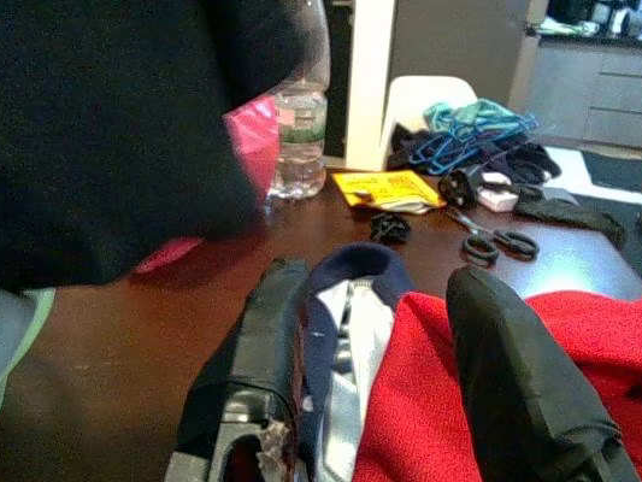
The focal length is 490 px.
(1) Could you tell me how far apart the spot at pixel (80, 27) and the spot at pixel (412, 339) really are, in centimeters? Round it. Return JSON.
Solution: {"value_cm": 22}
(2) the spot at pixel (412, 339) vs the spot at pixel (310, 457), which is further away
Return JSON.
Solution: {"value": "spot at pixel (412, 339)"}
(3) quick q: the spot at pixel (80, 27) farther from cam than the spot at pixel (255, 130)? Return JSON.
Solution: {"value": false}
